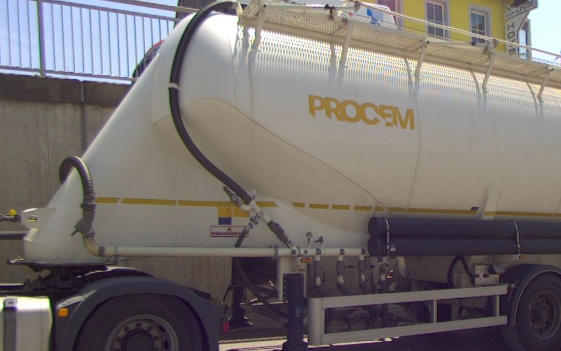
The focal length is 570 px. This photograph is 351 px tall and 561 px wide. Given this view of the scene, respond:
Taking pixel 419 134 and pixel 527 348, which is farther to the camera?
pixel 527 348

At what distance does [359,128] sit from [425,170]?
0.96 m

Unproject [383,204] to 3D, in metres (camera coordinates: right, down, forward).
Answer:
(1.16, 0.31, 6.27)

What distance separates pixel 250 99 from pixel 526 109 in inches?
141

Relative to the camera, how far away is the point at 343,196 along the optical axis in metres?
6.04

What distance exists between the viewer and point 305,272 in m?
7.41

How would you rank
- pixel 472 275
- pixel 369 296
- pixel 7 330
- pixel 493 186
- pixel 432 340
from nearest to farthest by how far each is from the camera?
1. pixel 7 330
2. pixel 369 296
3. pixel 493 186
4. pixel 472 275
5. pixel 432 340

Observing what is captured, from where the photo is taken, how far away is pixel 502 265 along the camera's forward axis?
6.94 metres

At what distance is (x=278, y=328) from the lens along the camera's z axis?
536cm

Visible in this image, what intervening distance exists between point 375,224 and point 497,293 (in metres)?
2.27

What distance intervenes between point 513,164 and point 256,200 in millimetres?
3145

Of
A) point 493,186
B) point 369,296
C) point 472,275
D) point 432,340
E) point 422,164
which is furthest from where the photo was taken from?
point 432,340

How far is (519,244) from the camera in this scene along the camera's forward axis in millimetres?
6735

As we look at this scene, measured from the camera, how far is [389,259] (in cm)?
651

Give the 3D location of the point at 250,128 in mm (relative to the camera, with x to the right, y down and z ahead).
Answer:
(-285, -440, 5792)

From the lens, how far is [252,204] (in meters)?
6.08

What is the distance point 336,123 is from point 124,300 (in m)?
2.54

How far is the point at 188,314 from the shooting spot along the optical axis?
515 cm

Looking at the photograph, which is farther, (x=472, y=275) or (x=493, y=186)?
(x=472, y=275)

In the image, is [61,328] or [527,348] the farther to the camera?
[527,348]

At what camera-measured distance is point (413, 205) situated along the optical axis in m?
6.33

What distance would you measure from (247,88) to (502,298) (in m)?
4.24

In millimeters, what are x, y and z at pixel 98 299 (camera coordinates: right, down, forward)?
(-1475, 983, 4784)
